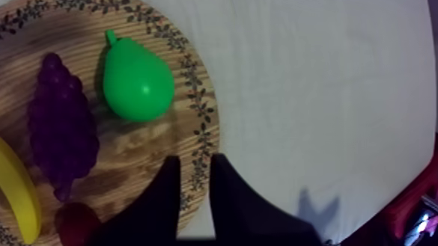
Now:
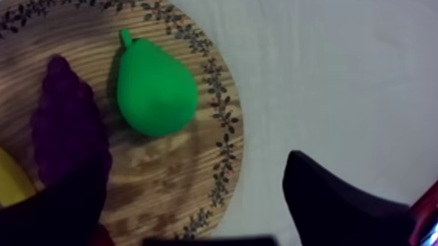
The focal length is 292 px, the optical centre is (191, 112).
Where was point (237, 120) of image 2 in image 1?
[213, 110]
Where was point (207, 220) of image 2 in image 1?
[189, 203]
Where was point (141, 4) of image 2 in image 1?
[124, 8]
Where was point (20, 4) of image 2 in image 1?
[18, 9]
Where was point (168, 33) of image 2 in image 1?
[149, 32]
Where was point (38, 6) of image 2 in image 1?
[34, 10]
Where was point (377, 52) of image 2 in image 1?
[351, 48]
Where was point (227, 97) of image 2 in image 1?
[203, 89]
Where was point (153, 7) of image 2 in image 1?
[134, 9]
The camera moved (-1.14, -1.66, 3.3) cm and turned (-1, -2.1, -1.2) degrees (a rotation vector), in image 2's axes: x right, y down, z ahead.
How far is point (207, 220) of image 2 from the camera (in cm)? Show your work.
Same point in image 1: (189, 203)
Lens distortion: too large to triangulate
Depth by eye ≈ 32.1 cm
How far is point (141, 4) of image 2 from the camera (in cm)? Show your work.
Same point in image 1: (124, 8)
Lens distortion: too large to triangulate
Depth by eye ≈ 27.6 cm
